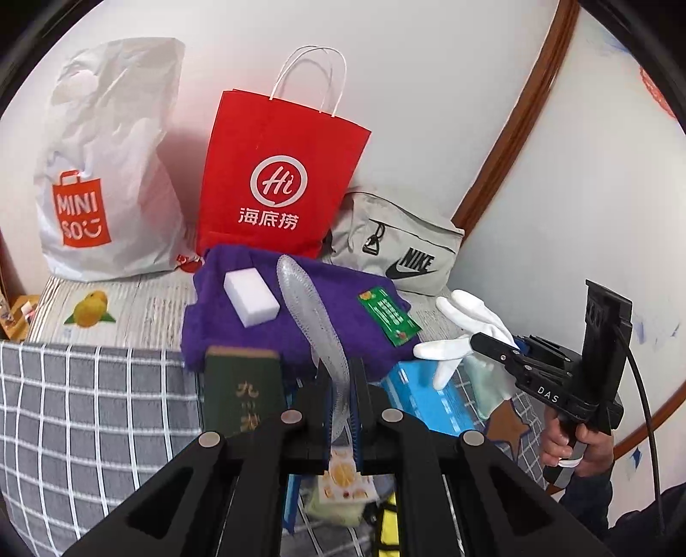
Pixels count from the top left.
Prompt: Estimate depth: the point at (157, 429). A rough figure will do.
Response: 8 inches.

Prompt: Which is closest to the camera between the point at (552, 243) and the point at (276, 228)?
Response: The point at (276, 228).

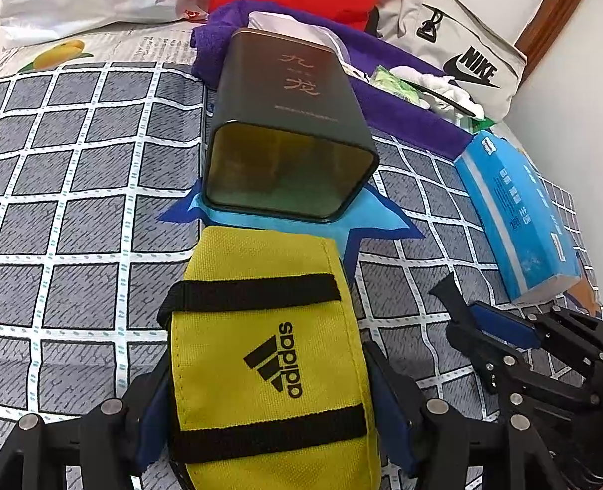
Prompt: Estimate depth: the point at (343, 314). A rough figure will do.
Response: 4 inches.

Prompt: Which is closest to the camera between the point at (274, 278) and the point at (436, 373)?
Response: The point at (274, 278).

